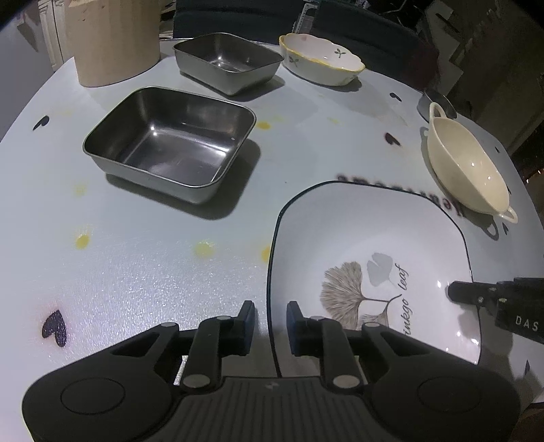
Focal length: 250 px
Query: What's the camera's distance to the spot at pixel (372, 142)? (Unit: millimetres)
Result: It's roughly 292 mm from the lens.
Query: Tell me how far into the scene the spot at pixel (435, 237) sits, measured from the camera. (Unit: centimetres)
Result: About 20.0 cm.
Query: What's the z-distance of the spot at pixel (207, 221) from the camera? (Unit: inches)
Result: 7.8 in from the camera.
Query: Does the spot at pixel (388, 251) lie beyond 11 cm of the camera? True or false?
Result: true
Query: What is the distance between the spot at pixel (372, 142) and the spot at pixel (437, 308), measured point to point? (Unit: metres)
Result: Straight line: 0.220 m.
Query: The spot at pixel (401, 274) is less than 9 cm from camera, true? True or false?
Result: false
